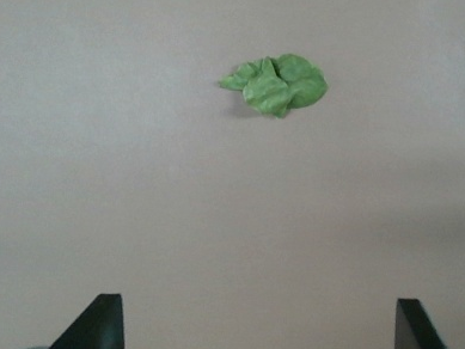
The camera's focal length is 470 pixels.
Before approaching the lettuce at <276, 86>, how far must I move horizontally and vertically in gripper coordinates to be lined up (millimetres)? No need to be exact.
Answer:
6 to the left and 99 up
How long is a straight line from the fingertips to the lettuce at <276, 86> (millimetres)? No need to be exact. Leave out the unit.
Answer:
429
